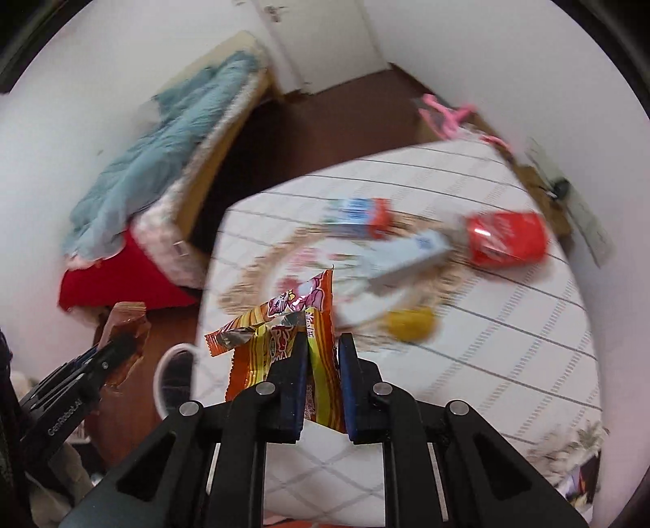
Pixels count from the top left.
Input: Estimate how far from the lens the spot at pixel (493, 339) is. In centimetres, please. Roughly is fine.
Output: 23 centimetres
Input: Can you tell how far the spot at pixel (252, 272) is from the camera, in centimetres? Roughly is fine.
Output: 41 centimetres
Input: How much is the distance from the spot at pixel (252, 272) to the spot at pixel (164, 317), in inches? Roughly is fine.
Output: 42 inches
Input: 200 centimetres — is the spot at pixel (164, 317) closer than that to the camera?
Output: yes
